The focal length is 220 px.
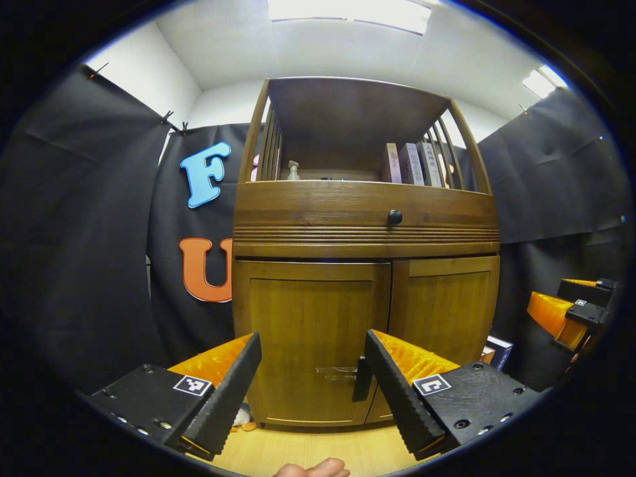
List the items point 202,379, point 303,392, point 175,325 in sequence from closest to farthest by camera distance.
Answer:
point 202,379 < point 303,392 < point 175,325

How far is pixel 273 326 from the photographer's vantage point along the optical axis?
12.15 inches

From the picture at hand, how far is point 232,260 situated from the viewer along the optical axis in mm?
310

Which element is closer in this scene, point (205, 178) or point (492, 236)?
point (492, 236)

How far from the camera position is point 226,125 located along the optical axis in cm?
83.8

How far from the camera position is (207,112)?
102.4cm

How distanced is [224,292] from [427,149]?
94.8 centimetres

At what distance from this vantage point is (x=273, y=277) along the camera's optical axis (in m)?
0.311

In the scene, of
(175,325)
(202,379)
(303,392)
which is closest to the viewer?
(202,379)

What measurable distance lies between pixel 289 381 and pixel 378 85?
0.850 meters

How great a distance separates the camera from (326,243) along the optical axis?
32.1 cm

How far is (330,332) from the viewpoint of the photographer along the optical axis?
31.4 cm

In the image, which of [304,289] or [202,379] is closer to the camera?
[202,379]

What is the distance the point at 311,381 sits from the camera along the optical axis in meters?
0.309

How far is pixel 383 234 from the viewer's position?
325 mm

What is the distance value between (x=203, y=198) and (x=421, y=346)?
2.997 feet

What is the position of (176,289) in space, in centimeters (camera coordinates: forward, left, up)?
(73.0, 59.9, -24.1)

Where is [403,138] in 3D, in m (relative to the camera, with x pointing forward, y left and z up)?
(0.691, -0.329, 0.443)

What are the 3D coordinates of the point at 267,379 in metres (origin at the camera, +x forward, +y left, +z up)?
(0.304, 0.095, -0.296)

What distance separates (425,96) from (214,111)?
124.1 centimetres

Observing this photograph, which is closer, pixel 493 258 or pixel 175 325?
pixel 493 258

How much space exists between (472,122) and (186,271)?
2.109m

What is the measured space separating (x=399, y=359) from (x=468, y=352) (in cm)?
38.7
